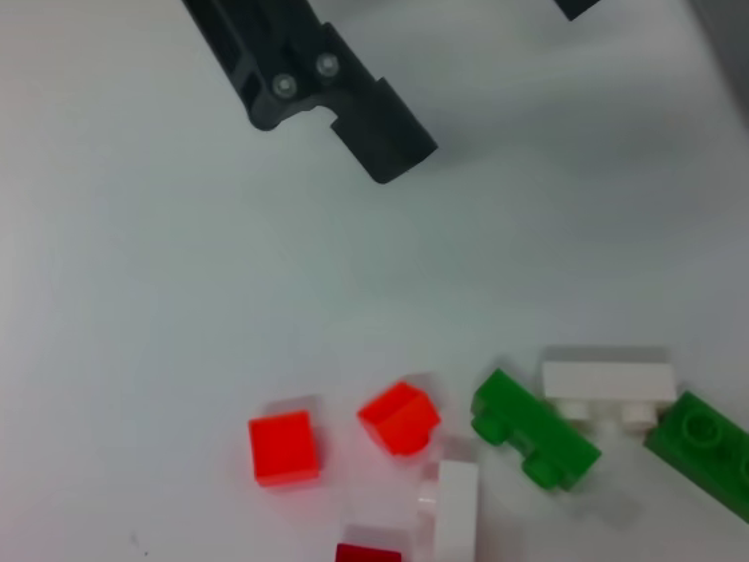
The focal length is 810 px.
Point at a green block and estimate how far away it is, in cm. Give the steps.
Position in the image: (557, 452)
Edges: (516, 449), (551, 408)
Apparent span = sqrt((551 - 516)^2 + (449 - 408)^2) = 54 px
Real span ≈ 1.4 cm
Depth = focal length * real span / apparent span = 810 * 1.4 / 54 = 21.0 cm
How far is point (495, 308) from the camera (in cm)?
22.5
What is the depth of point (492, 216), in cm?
23.7
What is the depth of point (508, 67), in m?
0.260
